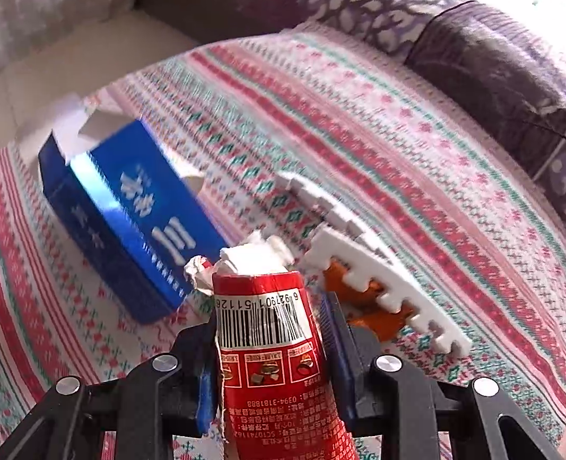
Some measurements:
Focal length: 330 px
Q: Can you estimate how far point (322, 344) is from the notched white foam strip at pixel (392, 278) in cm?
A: Around 12.3 centimeters.
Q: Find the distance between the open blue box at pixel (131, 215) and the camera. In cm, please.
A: Around 17.6 centimeters.
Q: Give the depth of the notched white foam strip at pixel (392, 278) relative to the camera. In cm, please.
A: Around 20.7 centimeters.
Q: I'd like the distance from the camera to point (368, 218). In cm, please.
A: Around 27.1 centimeters.
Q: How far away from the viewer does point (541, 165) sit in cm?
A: Around 35.1 centimeters.
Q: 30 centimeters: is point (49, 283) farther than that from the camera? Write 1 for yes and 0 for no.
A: 0
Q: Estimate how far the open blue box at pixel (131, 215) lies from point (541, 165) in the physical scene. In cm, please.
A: Around 49.6 centimeters.
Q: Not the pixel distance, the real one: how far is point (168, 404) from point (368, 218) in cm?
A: Around 23.3 centimeters.
